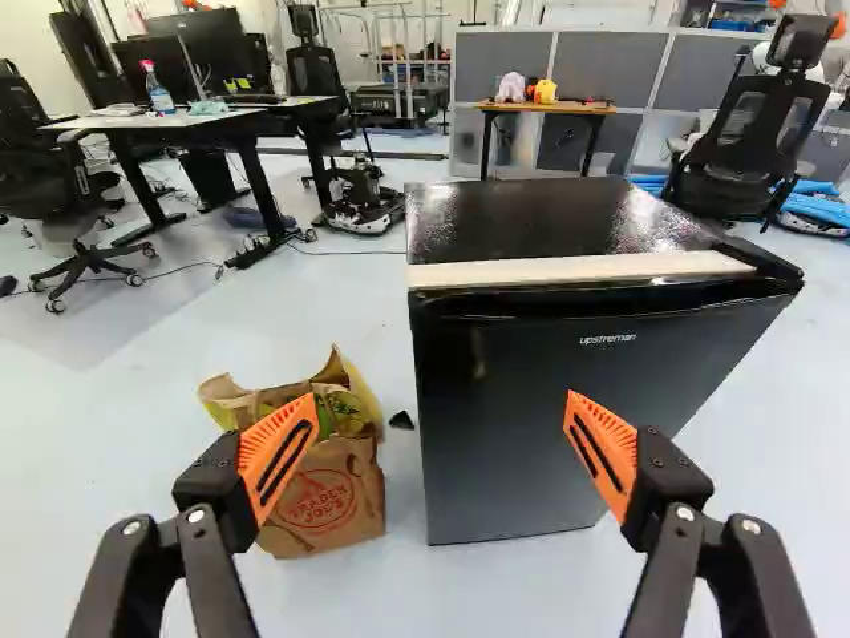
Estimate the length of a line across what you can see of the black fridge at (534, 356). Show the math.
True span ≈ 43.3 cm
Endpoints: (415, 366), (757, 339)
Span in pixels = √((757 - 415)² + (366 - 339)²) = 343 px
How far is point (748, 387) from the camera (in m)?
1.190
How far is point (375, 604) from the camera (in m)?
0.722
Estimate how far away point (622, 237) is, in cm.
41.8
